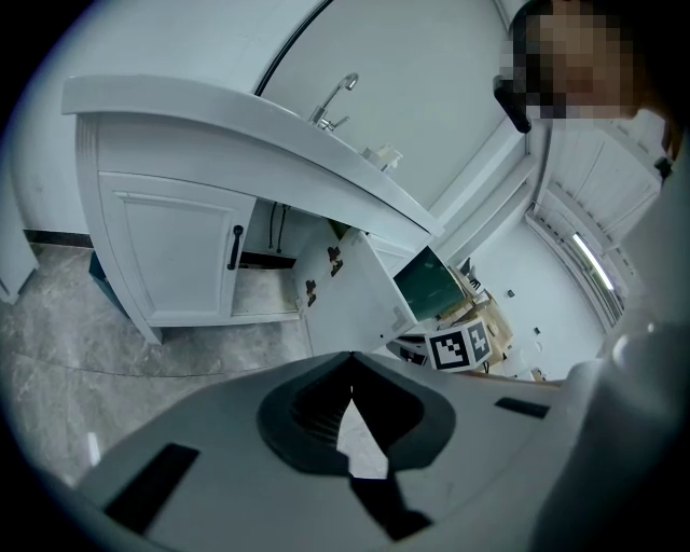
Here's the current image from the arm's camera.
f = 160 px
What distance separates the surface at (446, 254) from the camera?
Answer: Approximately 2294 millimetres
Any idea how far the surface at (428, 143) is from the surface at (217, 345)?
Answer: Approximately 1692 millimetres
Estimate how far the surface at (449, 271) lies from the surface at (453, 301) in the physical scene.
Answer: Approximately 245 millimetres
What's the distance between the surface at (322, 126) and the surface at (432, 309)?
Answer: Approximately 1157 millimetres
